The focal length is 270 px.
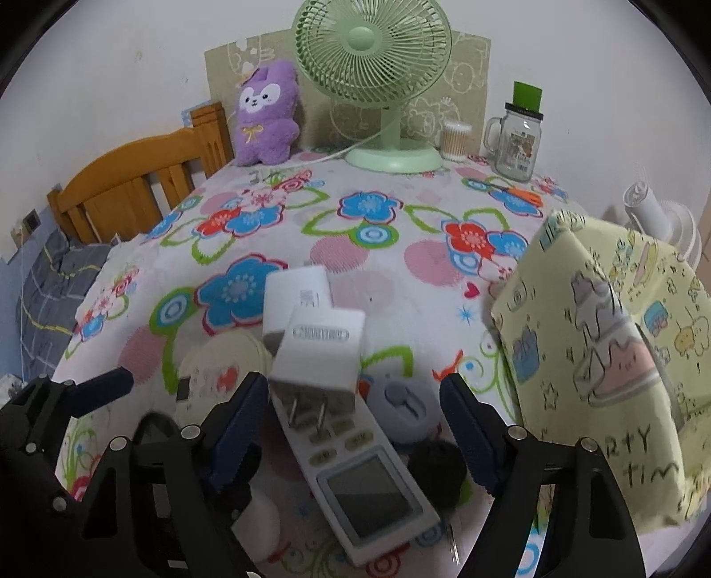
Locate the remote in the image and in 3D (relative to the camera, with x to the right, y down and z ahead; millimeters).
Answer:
(369, 480), at (7, 79, 105)

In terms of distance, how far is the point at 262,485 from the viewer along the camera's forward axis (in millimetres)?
117

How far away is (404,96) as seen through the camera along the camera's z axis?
0.936ft

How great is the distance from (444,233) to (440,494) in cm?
23.6

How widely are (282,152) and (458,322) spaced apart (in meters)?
0.436

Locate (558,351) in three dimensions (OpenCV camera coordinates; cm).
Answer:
(9.6, 2.2, 10.0)

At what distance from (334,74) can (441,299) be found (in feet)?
1.041

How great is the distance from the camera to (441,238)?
25.9cm

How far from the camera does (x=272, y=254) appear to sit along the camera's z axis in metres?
0.250

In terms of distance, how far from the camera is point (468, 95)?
398mm

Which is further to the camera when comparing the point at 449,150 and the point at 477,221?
the point at 449,150

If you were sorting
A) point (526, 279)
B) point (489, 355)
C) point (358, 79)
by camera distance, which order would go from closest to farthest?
point (526, 279) < point (489, 355) < point (358, 79)

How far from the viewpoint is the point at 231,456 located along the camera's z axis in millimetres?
72

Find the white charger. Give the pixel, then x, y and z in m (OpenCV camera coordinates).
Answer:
[317,355], at (-0.016, 0.023, 0.120)

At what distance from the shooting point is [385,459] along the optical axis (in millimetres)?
111

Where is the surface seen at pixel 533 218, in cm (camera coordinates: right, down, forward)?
(24.1, -11.4, 29.6)

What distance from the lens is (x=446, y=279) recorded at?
218mm

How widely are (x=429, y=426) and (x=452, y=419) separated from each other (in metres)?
0.040
